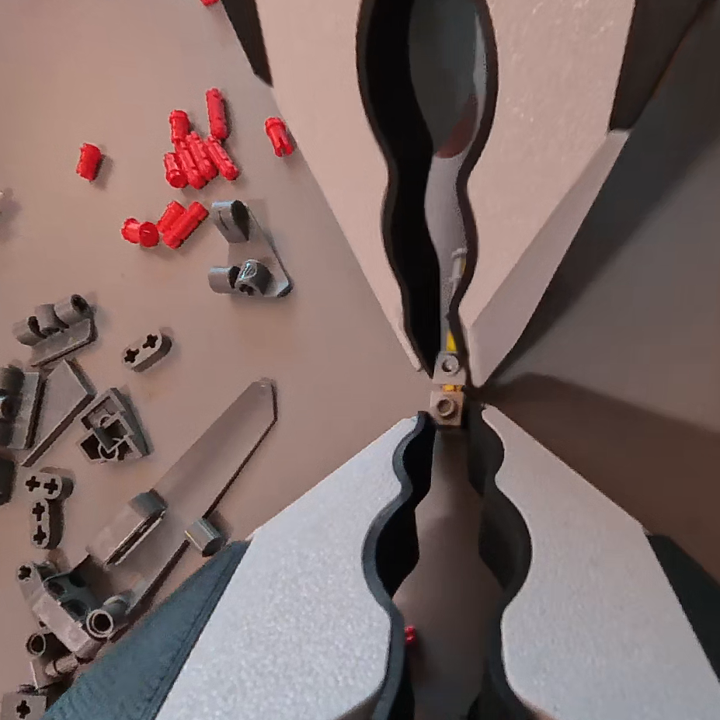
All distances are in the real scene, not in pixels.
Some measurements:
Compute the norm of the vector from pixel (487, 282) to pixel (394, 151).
0.028 meters
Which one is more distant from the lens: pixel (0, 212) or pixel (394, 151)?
Pixel (0, 212)
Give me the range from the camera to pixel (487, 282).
0.121 meters
